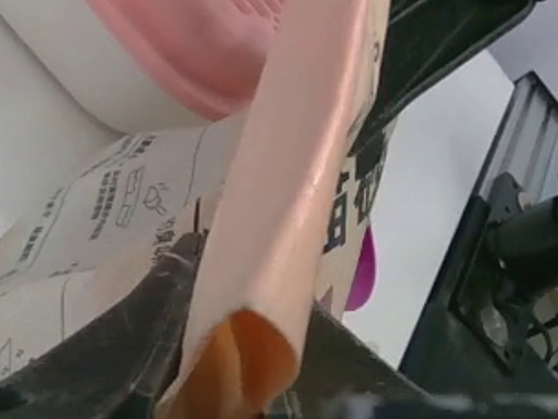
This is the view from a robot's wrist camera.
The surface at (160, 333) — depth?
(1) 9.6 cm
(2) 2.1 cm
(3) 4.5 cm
(1)

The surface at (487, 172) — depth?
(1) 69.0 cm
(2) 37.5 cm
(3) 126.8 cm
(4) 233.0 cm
(1)

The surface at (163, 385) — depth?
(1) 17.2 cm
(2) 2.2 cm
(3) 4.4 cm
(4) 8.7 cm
(4)

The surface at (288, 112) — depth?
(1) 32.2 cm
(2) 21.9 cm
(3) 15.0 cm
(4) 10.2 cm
(4)

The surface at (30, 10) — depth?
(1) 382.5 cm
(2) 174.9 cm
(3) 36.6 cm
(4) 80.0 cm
(3)

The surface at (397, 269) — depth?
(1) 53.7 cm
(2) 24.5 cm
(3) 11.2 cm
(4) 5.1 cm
(1)

